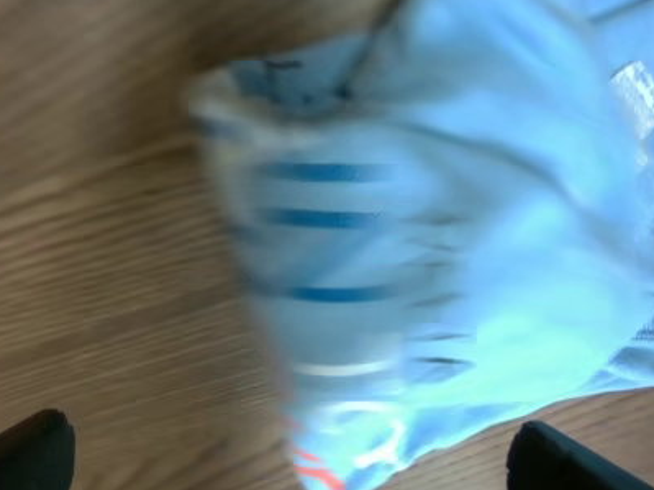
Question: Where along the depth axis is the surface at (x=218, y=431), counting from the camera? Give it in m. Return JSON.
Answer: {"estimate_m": 0.291}

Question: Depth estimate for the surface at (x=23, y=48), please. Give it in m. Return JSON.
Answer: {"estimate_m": 0.199}

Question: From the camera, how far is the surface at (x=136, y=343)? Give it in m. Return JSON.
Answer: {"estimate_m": 0.262}

